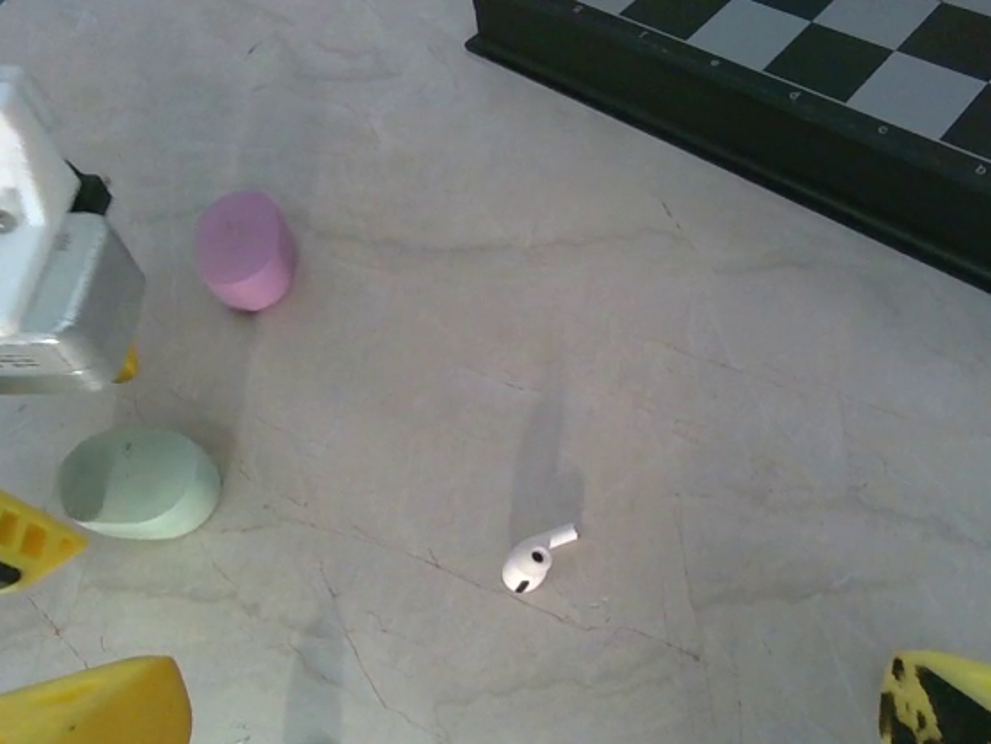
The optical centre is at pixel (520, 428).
**Question:** With the camera at the origin and axes x right, y down, z forward, what are the coordinates of the white earbud in centimeters?
**Answer:** (0.4, 4.5, 23.5)

